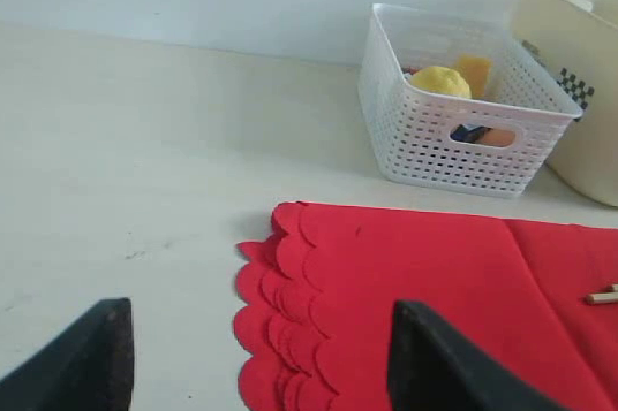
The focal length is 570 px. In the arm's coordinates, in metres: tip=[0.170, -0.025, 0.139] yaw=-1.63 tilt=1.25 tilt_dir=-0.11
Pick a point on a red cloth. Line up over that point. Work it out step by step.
Red cloth: at (321, 286)
Where the gripper would land: below the image
Gap right in the image ≈ 0.065 m
Gap up in the image ≈ 0.172 m
Image right, in the arm's axes = (cos(yaw), sin(yaw)) = (cos(-1.63), sin(-1.63)) = (-0.059, -0.998)
Image up, in the arm's axes = (-sin(yaw), cos(yaw)) = (0.998, -0.059)
Move = gap right × image right + gap up × image up = 0.065 × (-0.059, -0.998) + 0.172 × (0.998, -0.059) = (0.168, -0.075) m
Target = tip + move = (0.170, -0.025) + (0.168, -0.075) = (0.338, -0.100) m
Distance to move = √(0.168² + (-0.075)²) = 0.184 m
Lined up before moving (within 0.02 m)? 0.184 ≥ 0.02, so no
